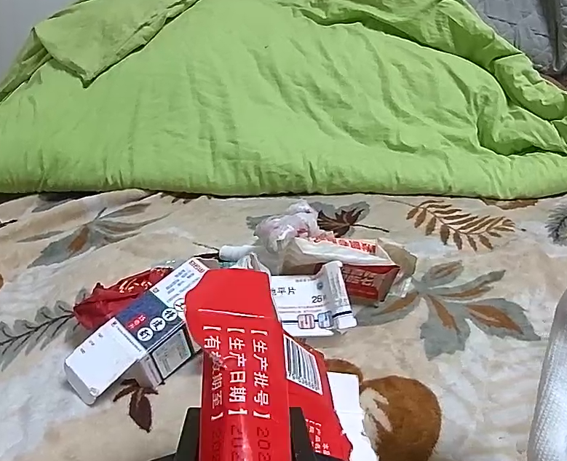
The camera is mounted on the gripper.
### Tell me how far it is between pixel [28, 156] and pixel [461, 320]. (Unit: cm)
~57.4 centimeters.

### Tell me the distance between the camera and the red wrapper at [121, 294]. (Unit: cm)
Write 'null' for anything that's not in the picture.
~27.6 centimeters.

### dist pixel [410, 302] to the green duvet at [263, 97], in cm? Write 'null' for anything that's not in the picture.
~40.6 centimeters.

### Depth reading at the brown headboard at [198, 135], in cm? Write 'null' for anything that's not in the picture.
null

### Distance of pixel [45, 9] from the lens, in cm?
~83.3 centimeters.

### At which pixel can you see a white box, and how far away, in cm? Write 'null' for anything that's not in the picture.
[310, 307], 31.2 centimeters

